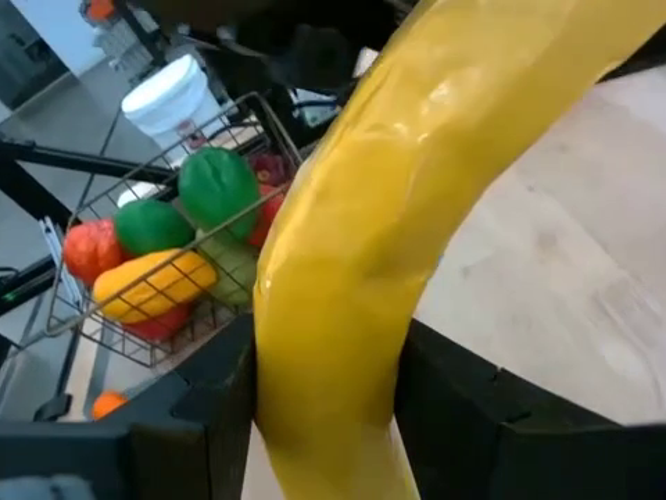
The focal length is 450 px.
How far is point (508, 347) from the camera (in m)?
0.31
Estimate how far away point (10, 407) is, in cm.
212.0
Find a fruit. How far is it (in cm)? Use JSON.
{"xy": [95, 254], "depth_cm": 46.0}
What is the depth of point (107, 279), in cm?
41.2
